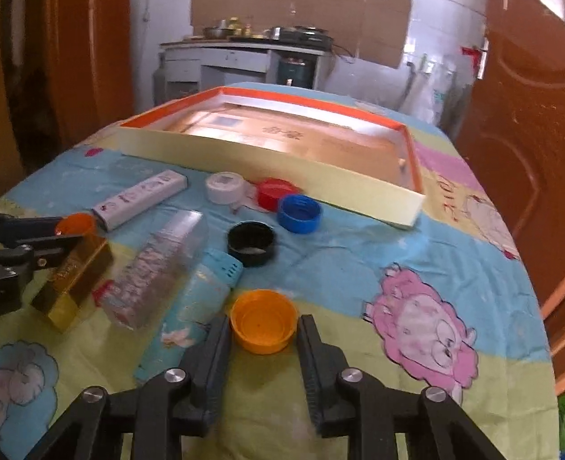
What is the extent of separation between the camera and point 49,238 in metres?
0.117

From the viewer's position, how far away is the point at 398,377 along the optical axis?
0.111 meters

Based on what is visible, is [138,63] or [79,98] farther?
[138,63]

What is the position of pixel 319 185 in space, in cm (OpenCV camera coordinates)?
(2.8, -3.5, 21.0)

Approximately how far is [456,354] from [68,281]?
0.214m

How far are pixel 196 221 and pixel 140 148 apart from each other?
152 millimetres

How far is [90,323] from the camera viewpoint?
0.111 m

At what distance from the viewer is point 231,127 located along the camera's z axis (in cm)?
31.2

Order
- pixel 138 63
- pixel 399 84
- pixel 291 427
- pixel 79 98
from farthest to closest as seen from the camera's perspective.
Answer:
pixel 138 63 → pixel 399 84 → pixel 79 98 → pixel 291 427

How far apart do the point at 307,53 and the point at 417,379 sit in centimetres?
185.2

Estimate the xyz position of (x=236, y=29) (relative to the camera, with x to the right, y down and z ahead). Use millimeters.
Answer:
(-341, -1664, 1824)

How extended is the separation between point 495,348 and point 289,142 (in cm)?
27.1

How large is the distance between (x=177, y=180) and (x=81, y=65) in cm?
25.9

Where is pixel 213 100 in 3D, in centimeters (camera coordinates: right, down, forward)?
(-10.6, -20.7, 39.7)

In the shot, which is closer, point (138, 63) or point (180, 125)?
point (180, 125)

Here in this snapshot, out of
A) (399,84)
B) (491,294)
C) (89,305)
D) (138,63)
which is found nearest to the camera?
(89,305)

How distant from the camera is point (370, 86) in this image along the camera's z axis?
183.4 centimetres

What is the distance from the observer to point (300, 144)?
0.294 metres

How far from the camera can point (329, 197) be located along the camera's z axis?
0.700 feet

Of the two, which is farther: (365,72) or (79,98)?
(365,72)

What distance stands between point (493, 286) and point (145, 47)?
3117 millimetres

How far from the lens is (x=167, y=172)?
0.706ft

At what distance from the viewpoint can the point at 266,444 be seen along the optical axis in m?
0.083
